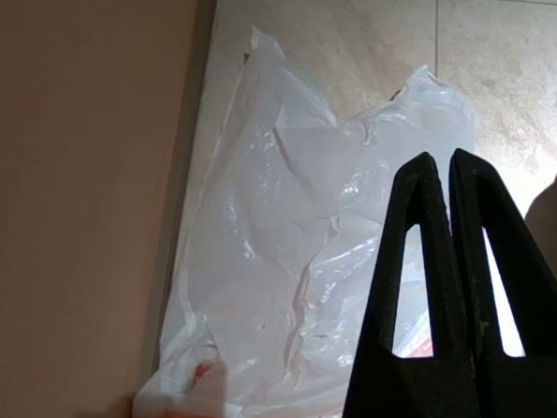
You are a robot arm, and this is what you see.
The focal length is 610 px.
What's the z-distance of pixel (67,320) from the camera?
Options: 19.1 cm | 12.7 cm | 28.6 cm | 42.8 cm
42.8 cm
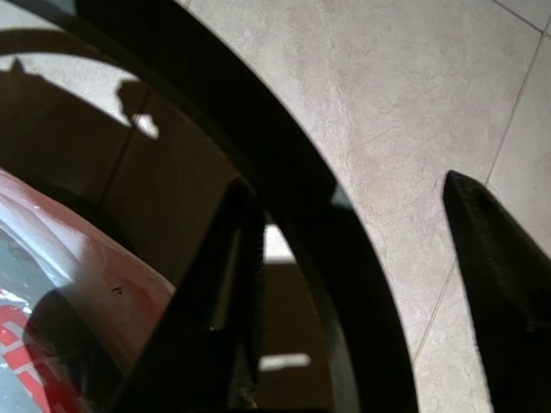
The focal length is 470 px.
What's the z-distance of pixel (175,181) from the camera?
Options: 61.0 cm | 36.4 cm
36.4 cm
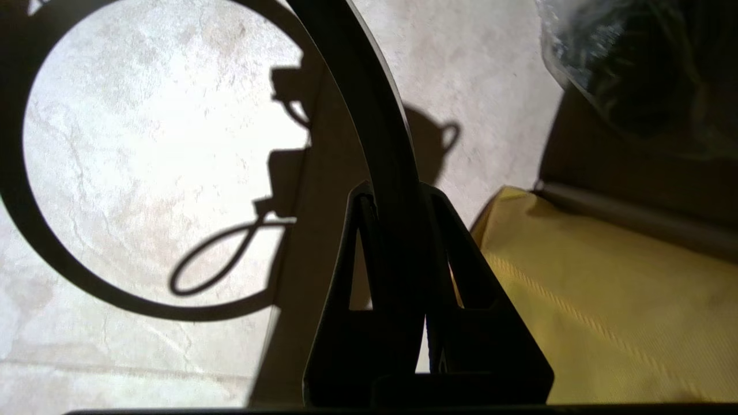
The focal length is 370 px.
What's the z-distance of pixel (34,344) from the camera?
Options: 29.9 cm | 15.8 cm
29.9 cm
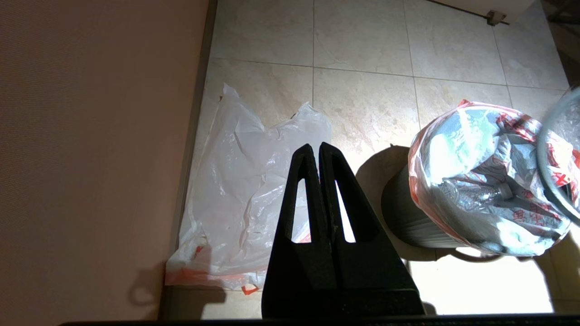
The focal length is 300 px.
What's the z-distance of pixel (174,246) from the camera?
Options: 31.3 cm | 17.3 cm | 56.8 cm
56.8 cm
